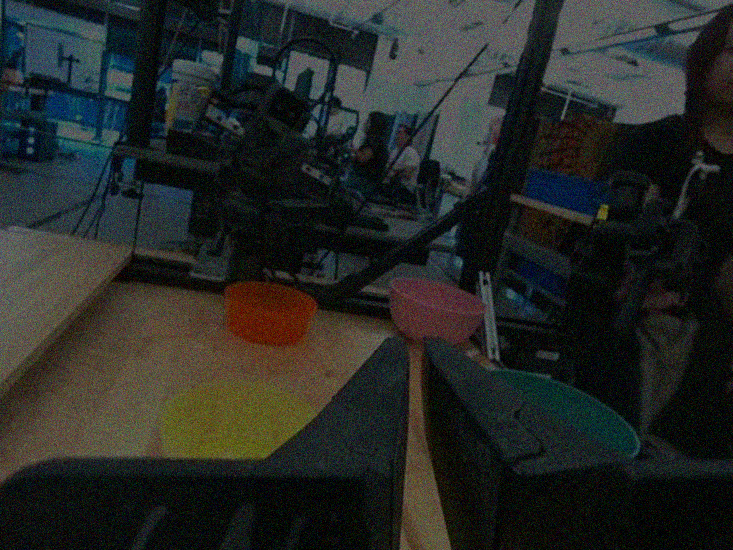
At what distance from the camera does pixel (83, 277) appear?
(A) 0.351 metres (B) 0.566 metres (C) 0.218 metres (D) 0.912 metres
B
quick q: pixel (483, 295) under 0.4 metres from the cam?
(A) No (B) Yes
A
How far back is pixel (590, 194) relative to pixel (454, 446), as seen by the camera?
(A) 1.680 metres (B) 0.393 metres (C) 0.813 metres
A
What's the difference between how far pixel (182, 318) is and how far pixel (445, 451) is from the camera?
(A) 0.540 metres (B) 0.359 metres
A
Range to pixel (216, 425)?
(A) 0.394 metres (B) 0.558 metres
A
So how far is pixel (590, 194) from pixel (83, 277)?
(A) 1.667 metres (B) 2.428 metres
A
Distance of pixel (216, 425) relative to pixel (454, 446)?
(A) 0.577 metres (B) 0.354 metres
B
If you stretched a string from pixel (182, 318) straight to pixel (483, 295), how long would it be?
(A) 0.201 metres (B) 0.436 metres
B
